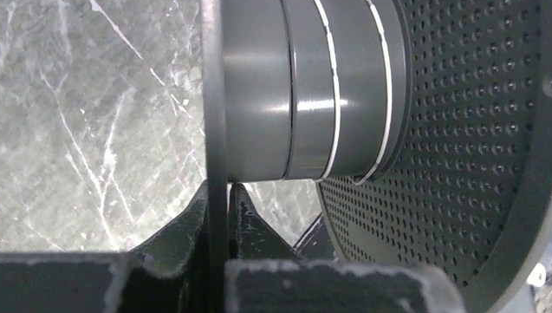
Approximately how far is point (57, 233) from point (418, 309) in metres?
0.452

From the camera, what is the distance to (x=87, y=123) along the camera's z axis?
42.6 centimetres

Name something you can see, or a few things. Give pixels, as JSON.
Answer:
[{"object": "grey hub", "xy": [258, 89]}, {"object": "thin whitish cable", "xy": [336, 97]}]

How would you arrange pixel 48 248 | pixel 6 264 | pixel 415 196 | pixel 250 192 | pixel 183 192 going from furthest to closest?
pixel 250 192 > pixel 183 192 > pixel 48 248 > pixel 415 196 > pixel 6 264

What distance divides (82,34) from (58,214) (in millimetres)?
217

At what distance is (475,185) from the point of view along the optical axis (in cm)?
11.4

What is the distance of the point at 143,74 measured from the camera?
0.465m

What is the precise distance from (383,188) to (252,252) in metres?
0.096

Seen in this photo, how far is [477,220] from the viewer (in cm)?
11.3

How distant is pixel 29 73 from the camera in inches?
15.72

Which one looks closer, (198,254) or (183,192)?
(198,254)

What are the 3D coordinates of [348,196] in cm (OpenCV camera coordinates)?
(3.5, 1.9, 18.7)

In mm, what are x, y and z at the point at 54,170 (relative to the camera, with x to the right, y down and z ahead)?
(-251, 16, 402)

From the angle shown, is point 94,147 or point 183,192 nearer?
point 94,147

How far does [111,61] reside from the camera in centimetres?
44.7

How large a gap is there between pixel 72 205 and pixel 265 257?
0.404 meters

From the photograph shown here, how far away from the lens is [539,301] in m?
0.742

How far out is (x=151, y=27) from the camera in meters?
0.477
